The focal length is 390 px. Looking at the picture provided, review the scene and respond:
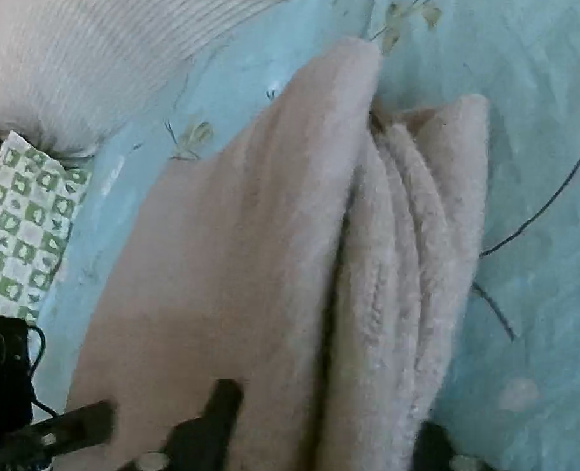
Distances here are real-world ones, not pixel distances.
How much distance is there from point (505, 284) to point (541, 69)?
101 mm

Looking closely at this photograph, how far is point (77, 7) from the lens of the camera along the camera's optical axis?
16.09 inches

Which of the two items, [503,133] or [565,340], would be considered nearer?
[565,340]

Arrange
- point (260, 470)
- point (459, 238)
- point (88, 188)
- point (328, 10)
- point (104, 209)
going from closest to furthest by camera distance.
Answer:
1. point (260, 470)
2. point (459, 238)
3. point (328, 10)
4. point (104, 209)
5. point (88, 188)

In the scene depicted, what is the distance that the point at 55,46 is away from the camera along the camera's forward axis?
0.463 metres

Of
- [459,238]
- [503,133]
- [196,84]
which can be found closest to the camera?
[459,238]

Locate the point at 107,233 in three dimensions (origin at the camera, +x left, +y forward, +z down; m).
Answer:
(0.233, 0.471, -0.008)

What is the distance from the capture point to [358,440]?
0.080 m

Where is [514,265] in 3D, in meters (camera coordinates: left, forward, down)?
(-0.073, 0.114, 0.007)

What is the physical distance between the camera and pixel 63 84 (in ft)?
1.743

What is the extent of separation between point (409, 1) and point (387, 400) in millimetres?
253

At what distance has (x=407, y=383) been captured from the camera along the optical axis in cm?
8.9

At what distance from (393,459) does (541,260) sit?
7.8cm

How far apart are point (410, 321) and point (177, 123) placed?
378 millimetres

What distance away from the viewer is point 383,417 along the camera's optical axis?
0.082m

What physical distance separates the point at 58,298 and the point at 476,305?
25.26 inches

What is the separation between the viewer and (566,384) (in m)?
0.084

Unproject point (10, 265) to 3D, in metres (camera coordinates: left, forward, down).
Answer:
(0.501, 0.581, 0.032)

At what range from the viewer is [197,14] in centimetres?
41.9

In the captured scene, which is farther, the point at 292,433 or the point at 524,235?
the point at 524,235

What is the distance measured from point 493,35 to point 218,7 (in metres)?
0.344

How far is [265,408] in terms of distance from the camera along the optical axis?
89 mm

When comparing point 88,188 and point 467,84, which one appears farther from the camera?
point 88,188
